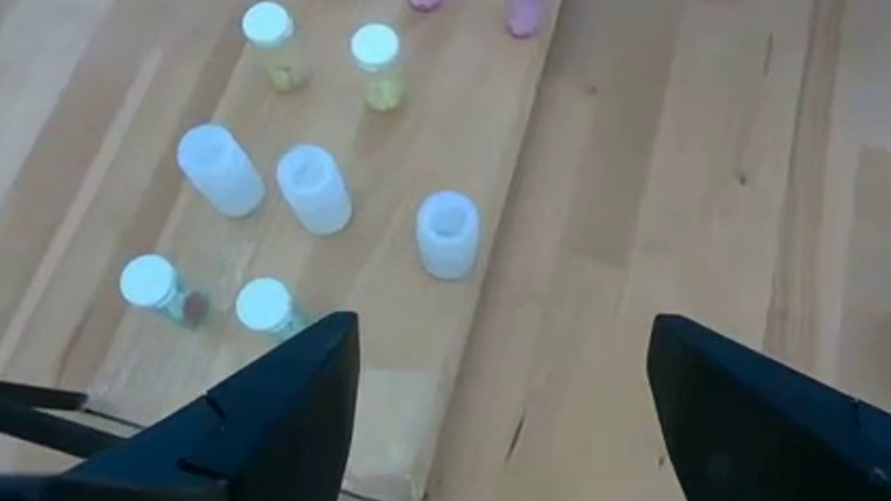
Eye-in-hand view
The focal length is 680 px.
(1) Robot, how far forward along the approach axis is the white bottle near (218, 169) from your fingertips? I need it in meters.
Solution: Around 0.260 m.
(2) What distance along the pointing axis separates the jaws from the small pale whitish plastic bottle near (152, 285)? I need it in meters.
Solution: Around 0.214 m.
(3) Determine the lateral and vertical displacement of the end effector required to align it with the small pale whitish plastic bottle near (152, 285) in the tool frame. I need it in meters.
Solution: Left by 0.156 m and down by 0.084 m.
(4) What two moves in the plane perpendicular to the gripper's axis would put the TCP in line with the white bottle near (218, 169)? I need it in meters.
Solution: Left by 0.132 m and down by 0.036 m.
